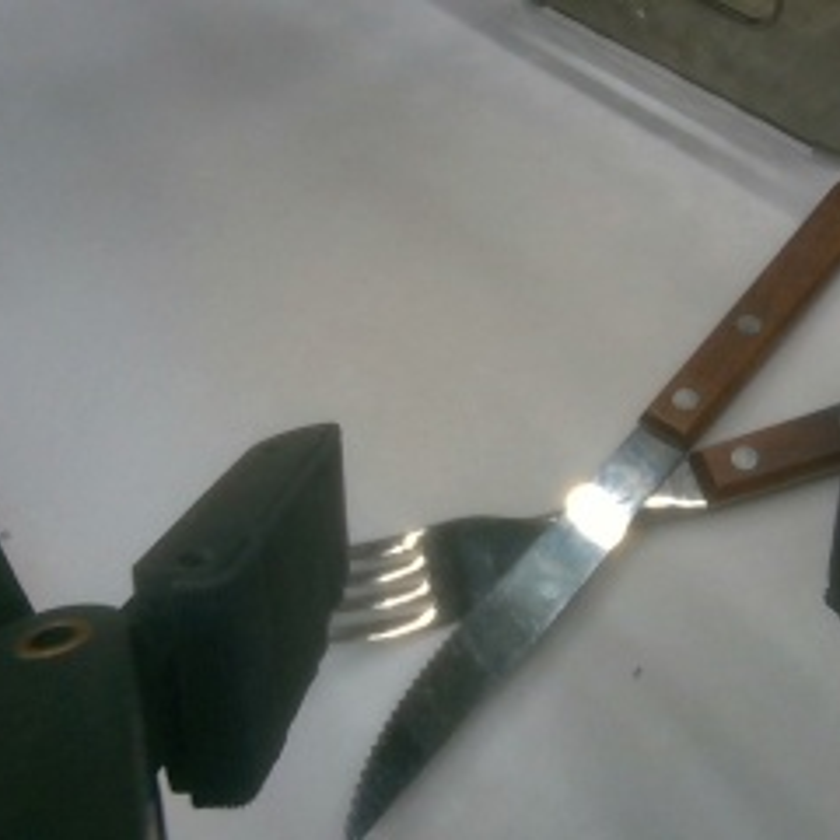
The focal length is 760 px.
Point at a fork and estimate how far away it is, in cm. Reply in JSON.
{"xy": [421, 572], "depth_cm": 17.6}
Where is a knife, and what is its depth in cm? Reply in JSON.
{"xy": [488, 645], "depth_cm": 16.1}
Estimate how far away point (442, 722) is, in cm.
15.5
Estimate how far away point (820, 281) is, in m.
0.197
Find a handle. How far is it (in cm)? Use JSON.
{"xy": [708, 379], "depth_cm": 18.3}
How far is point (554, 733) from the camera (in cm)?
15.6
